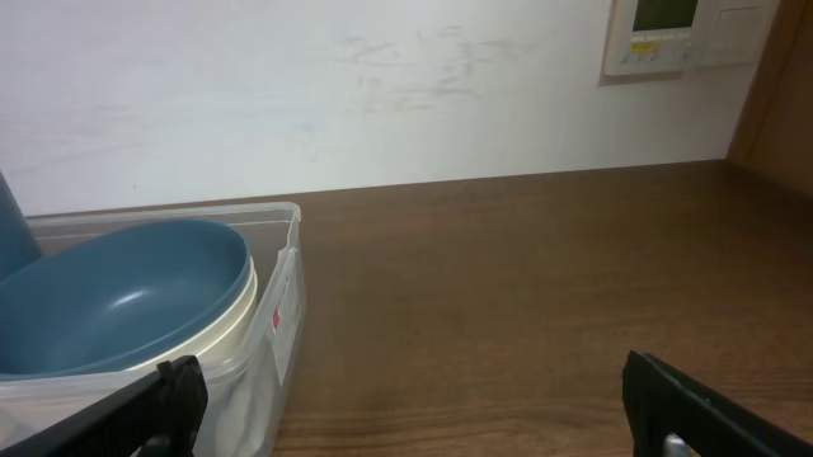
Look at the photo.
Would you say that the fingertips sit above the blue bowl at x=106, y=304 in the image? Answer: no
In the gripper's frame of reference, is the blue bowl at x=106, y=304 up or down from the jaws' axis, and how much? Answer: down by 125 mm
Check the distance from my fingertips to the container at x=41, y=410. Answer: ~219 mm
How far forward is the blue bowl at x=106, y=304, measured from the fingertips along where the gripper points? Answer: ~204 mm
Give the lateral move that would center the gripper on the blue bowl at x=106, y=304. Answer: left by 245 mm
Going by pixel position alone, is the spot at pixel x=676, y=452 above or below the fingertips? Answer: below
